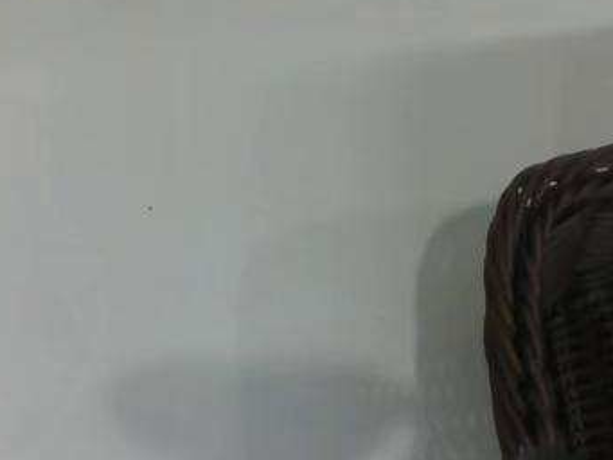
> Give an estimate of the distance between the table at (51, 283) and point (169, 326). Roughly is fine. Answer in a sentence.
Measured point to point, the table at (51, 283) and point (169, 326) are 46 mm apart.
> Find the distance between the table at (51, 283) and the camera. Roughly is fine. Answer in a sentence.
From the viewpoint of this photo, the table at (51, 283) is 409 mm away.
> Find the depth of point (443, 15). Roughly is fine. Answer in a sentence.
The camera sees point (443, 15) at a depth of 435 mm.
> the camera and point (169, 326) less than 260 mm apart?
no
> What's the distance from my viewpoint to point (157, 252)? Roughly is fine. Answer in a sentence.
Point (157, 252) has a depth from the camera of 412 mm.
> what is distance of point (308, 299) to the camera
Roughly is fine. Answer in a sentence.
The z-distance from the camera to point (308, 299) is 409 mm.
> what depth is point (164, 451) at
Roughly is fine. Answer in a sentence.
The range from the camera to point (164, 451) is 396 mm.
